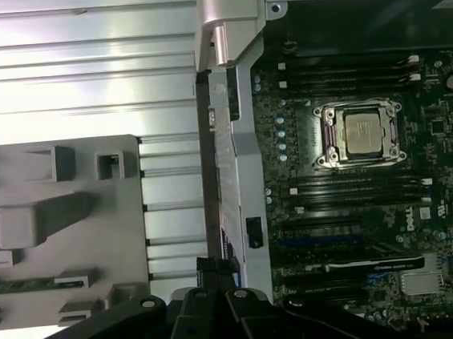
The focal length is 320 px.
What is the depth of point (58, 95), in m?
0.37
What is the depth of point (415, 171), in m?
0.35
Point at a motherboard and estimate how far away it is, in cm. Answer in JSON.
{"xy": [293, 155], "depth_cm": 35.4}
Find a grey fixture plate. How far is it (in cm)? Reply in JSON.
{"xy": [120, 219], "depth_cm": 36.1}
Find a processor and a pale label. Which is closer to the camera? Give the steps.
Processor: pixel (362, 133), depth ≈ 35.0 cm
Pale label: pixel (357, 262), depth ≈ 28.2 cm
Compare the depths: 28.2 < 35.0
Closer to the camera: pale label
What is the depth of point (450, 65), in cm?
36.2
